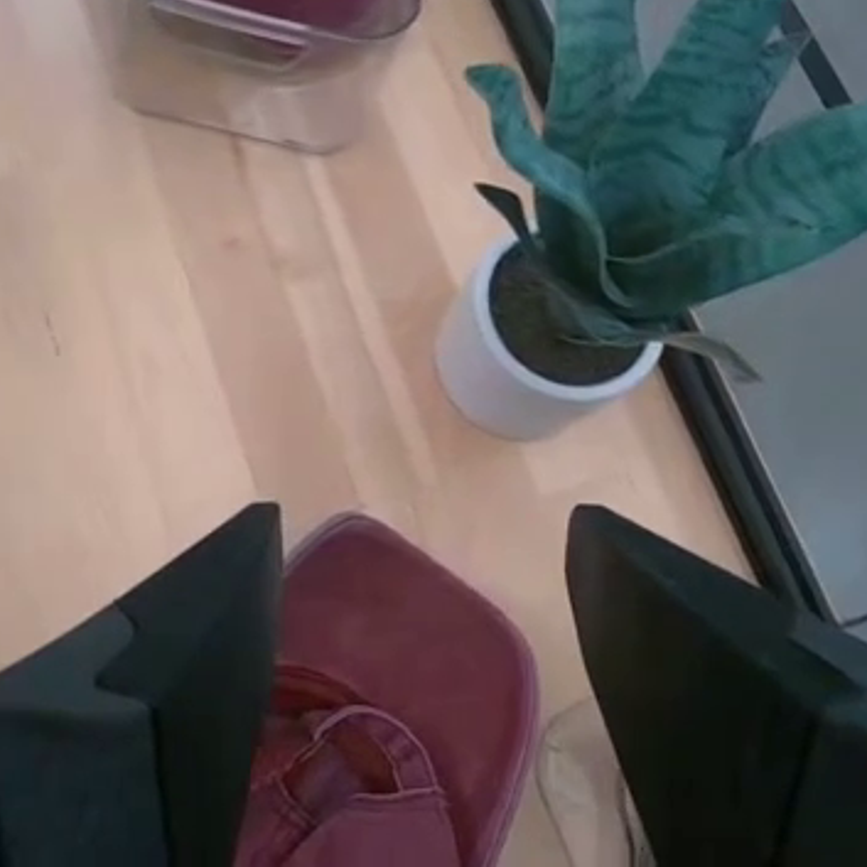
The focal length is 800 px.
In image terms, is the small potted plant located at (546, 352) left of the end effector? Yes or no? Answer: no
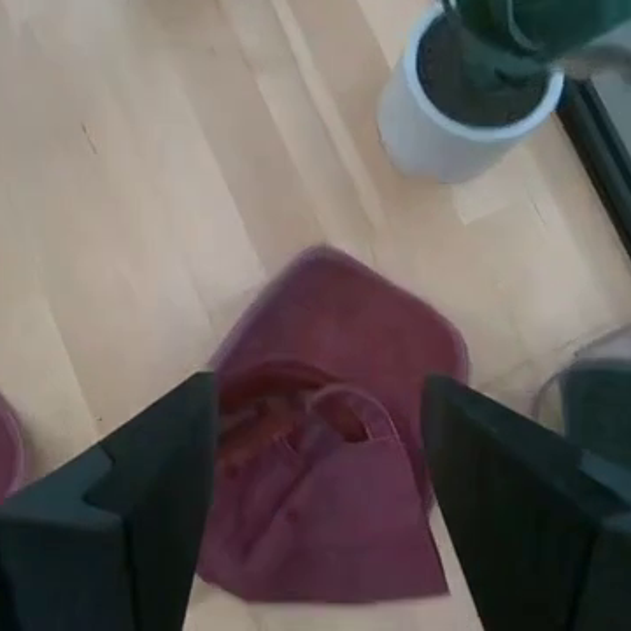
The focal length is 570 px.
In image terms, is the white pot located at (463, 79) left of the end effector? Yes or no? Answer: no
